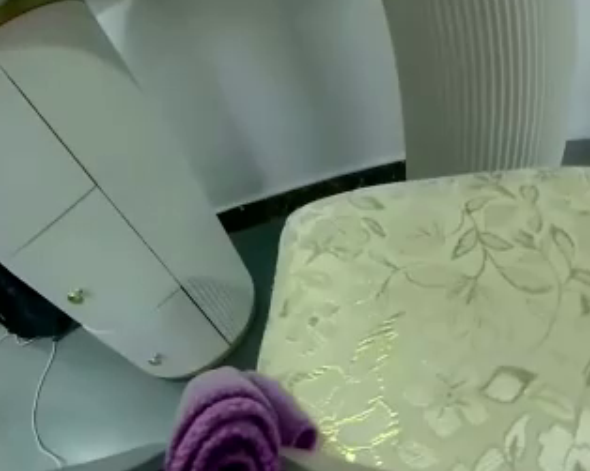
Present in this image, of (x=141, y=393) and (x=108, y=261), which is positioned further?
(x=141, y=393)

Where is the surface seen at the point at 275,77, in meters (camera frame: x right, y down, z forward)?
(-0.034, -0.390, 0.689)

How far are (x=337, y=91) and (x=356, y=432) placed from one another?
0.773 m

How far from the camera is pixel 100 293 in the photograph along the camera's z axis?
0.355 metres

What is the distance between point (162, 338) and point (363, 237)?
43.5 cm

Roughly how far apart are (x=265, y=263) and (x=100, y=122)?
0.576m

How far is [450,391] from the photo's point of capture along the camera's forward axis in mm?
102

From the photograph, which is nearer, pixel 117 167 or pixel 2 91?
pixel 2 91

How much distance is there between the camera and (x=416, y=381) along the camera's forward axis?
4.29 inches

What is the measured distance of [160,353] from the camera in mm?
470

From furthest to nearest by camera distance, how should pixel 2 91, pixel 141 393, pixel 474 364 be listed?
pixel 141 393, pixel 2 91, pixel 474 364

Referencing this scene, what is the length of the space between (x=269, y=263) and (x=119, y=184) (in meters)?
0.522

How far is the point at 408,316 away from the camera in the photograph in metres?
0.134

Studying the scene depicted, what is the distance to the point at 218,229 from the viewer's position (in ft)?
1.883

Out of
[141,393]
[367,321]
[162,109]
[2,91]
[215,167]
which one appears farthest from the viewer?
[215,167]

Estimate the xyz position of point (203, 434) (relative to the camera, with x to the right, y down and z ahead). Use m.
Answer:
(-0.025, 0.058, 0.066)

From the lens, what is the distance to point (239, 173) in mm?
840

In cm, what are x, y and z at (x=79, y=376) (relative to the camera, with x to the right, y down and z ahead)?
(-65.4, 41.7, 62.5)

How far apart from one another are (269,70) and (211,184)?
36.1 cm

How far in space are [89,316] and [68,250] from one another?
14.1 cm

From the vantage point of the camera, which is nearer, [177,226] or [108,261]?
[108,261]

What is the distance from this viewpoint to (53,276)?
1.001 feet

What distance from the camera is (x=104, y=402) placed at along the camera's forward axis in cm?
55.4
